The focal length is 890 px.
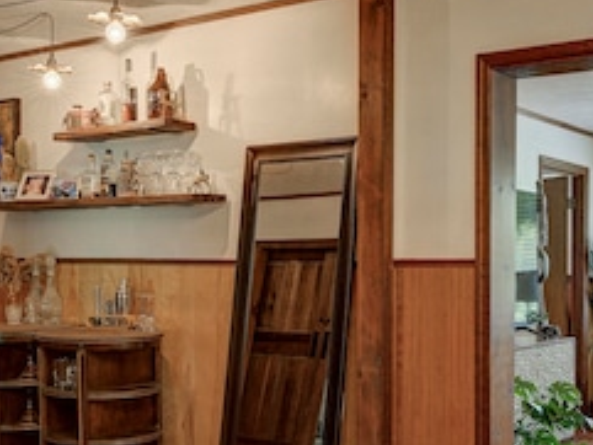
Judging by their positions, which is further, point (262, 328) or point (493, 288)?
point (262, 328)

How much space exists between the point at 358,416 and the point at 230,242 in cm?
127

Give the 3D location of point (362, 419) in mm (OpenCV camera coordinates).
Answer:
(311, 917, 4078)

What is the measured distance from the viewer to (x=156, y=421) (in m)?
4.92

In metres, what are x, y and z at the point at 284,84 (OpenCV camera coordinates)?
(-0.05, -0.69, 4.63)

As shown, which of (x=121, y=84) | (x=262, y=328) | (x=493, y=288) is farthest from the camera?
(x=121, y=84)

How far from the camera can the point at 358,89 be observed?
4276 millimetres

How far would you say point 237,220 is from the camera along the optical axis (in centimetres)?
484

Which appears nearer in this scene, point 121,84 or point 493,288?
point 493,288

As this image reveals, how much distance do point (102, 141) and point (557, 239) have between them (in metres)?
4.01

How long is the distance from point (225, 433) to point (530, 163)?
136 inches

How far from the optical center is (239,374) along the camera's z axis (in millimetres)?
4579

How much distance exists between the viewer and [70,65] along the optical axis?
5.67m

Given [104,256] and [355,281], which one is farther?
[104,256]

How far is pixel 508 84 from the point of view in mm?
3984

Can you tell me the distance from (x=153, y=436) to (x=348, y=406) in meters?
1.23

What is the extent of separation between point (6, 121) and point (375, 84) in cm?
293

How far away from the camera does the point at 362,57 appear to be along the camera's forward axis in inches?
165

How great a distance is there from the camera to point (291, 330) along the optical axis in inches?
176

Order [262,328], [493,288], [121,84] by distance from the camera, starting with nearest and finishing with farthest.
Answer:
[493,288] < [262,328] < [121,84]

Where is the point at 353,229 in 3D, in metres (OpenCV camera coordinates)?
(0.28, 0.04, 4.26)

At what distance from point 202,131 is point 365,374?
170 centimetres

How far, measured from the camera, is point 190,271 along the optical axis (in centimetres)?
505
